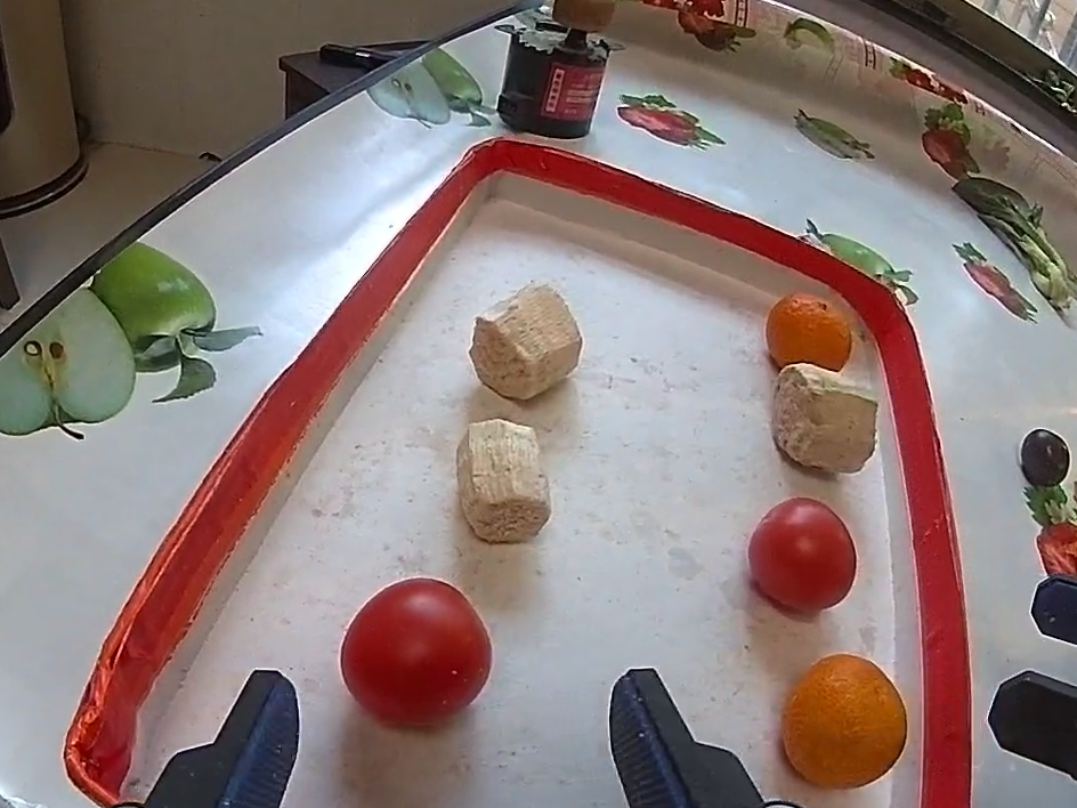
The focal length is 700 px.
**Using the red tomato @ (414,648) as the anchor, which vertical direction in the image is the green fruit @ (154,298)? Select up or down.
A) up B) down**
A

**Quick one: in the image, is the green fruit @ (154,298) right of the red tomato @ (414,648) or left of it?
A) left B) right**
A

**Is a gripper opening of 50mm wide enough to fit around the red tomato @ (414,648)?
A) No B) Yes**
B

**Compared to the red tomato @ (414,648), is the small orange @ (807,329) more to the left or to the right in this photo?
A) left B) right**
B

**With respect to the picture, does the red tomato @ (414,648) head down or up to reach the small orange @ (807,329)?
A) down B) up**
B

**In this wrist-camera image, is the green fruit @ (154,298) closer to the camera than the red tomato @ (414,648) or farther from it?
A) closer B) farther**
B

